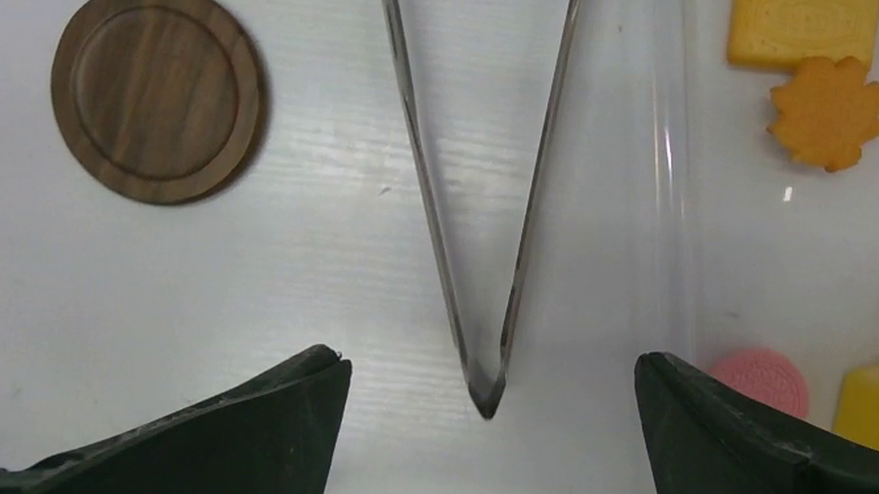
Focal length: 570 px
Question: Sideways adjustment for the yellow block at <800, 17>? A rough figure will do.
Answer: 0.12 meters right

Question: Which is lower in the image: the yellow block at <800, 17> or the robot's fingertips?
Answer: the robot's fingertips

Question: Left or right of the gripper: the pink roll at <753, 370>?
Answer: right

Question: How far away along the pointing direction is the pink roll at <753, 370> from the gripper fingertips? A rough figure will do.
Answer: approximately 0.05 meters

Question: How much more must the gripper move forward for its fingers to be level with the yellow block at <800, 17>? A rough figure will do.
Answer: approximately 0.14 meters

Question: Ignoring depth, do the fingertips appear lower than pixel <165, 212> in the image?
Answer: yes

